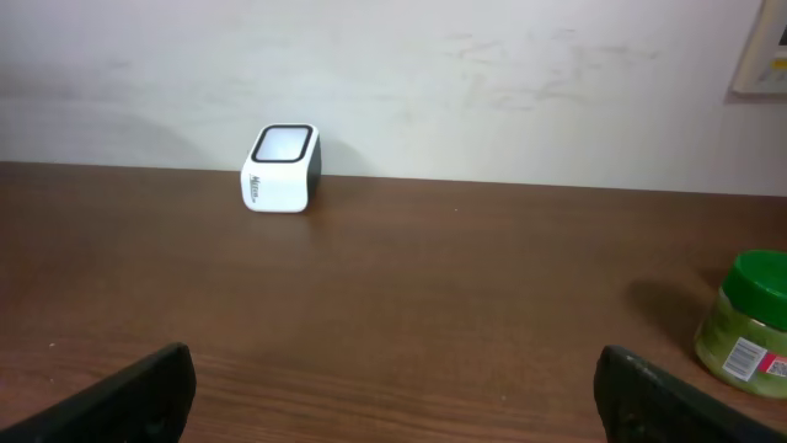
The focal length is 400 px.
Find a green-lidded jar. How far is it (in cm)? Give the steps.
Location: (742, 334)
Endpoints: (740, 255), (740, 388)
Span in the image = 388 - 255 = 133 px
True span ≈ 9.5 cm
Distance = focal length · true span / span in the image = 400 · 9.5 / 133 = 28.6 cm
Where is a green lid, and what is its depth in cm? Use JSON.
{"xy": [755, 282], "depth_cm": 25.8}
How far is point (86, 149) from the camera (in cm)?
71.7
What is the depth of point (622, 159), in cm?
60.0
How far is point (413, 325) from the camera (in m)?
0.355
